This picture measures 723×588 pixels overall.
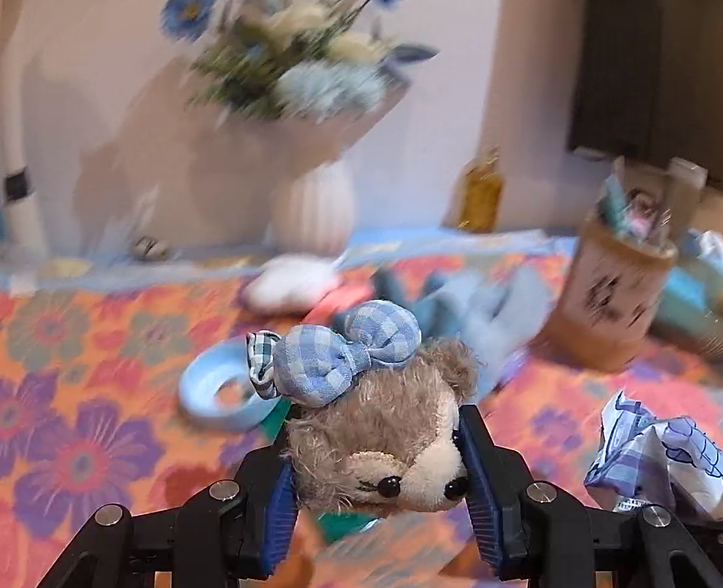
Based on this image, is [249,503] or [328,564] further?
[328,564]

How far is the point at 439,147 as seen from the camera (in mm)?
535

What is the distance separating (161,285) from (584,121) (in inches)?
22.72

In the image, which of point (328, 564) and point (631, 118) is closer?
point (328, 564)

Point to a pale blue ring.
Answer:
[223, 392]

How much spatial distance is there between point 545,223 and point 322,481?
2.309 ft

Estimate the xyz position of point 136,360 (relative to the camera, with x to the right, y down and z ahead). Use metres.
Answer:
(-0.180, 0.051, 0.279)

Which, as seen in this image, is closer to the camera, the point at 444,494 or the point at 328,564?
the point at 444,494

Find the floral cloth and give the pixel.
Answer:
[80,438]

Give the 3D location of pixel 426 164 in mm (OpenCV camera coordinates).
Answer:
(90, -185, 543)

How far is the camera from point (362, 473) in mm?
86

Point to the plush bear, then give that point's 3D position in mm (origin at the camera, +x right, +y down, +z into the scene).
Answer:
[385,451], at (6, 37, 89)

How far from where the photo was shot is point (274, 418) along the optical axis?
9.60 inches

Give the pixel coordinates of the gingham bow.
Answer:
(343, 360)

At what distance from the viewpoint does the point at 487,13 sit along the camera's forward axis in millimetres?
442

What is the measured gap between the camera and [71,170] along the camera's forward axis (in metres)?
0.379

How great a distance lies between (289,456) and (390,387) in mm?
30

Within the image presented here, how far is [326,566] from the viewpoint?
162mm

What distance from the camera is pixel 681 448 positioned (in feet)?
0.387

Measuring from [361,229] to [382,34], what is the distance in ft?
0.892

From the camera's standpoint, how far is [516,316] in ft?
0.863
